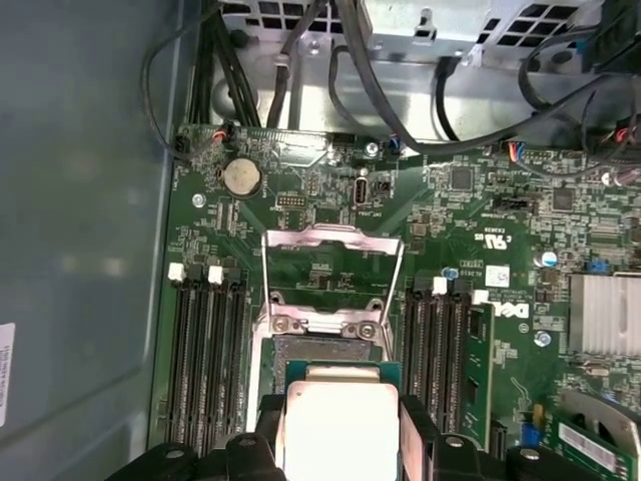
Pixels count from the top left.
**Question:** At what distance from the camera does the surface at 116,386 appear, in centimeters? Just the number.
**Answer:** 18

**Question:** how much further is the surface at 457,331 than the surface at 81,278 from the cam
(Unit: centimeters) Just the number.
**Answer:** 6

**Question:** Estimate the distance that separates the surface at 116,386 and the surface at 220,91. (Unit: centimeters) Just the number.
**Answer:** 17

